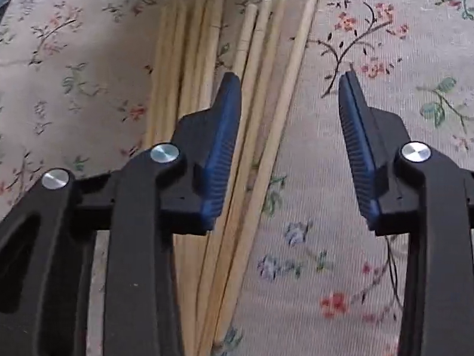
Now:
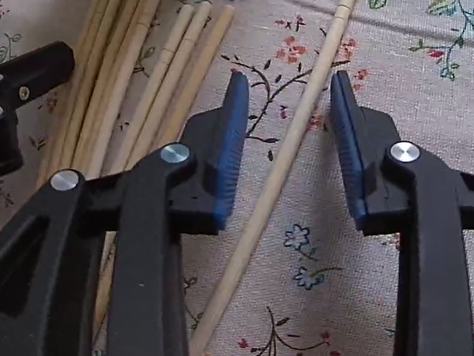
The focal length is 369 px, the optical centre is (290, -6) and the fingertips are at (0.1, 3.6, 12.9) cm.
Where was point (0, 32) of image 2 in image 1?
[61, 65]
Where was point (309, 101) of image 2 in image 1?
[370, 56]
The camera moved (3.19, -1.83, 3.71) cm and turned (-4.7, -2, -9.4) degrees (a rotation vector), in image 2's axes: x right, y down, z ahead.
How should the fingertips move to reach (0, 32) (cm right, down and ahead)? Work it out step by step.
In image 1: (61, 65)
Lens distortion: too large to triangulate
Estimated depth ≈ 17.3 cm
Right of the camera ≈ -17.7 cm
Down from the camera ≈ 2.3 cm
Offset = (right, down, depth) − fingertips = (-17.7, 2.3, 17.3) − (0.1, 3.6, 12.9) = (-17.8, -1.3, 4.4) cm
Between the fingers? no
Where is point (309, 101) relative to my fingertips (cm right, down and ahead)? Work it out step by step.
In image 1: (370, 56)
Lens distortion: small
Corrected for the turn = (370, 56) rotated by (4.7, 2, 9.4) degrees = (374, 39)
Parallax in x = 374 − 309 = 65 px
Pixels from centre = 374 − 290 = 84 px
Depth = (focal length × move right − pixels from centre × move ahead) / parallax = (369 × 3.19 − 84 × 3.71) / 65 = (1177.11 − 311.64) / 65 = 865.47 / 65 = 13.3 cm
Right of the camera = (x − centre x) × depth / focal length = (309 − 290) × 13.3 / 369 = 0.7 cm
Down from the camera = (y − centre y) × depth / focal length = (101 − (-6)) × 13.3 / 369 = 3.9 cm
Offset = (right, down, depth) − fingertips = (0.7, 3.9, 13.3) − (0.1, 3.6, 12.9) = (0.6, 0.3, 0.4) cm
Between the fingers? yes
